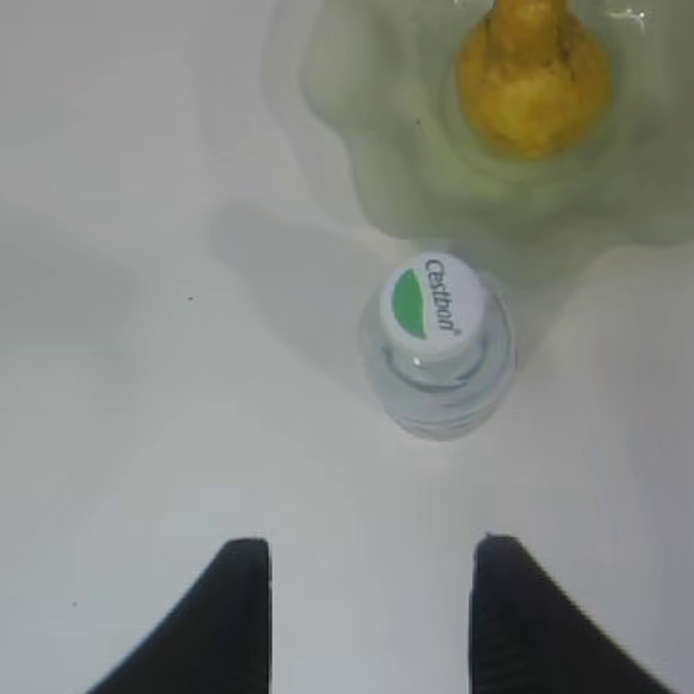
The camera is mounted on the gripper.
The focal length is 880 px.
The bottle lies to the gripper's right.
